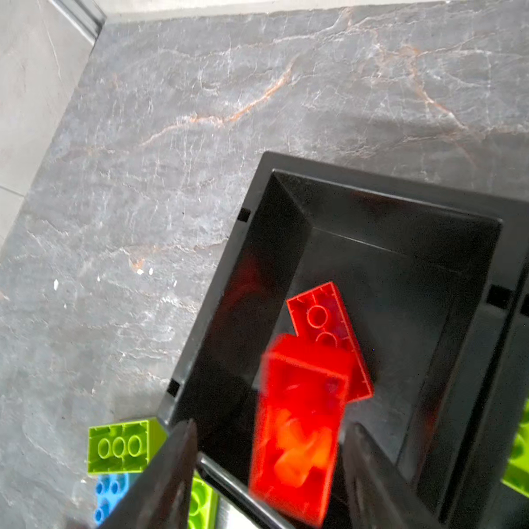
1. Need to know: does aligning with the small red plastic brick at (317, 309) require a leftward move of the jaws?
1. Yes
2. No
2.
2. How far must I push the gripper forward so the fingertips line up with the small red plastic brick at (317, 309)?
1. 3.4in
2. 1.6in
1.
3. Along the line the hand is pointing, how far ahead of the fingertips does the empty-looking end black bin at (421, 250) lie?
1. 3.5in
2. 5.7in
1.
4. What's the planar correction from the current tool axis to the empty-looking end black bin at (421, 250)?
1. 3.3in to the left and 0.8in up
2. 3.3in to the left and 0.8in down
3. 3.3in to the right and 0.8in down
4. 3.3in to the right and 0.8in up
4.
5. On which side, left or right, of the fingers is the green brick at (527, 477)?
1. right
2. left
1.
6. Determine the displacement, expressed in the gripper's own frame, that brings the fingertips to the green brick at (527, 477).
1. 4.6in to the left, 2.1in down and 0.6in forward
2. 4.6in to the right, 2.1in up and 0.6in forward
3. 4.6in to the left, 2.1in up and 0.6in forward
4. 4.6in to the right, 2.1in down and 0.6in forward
4.
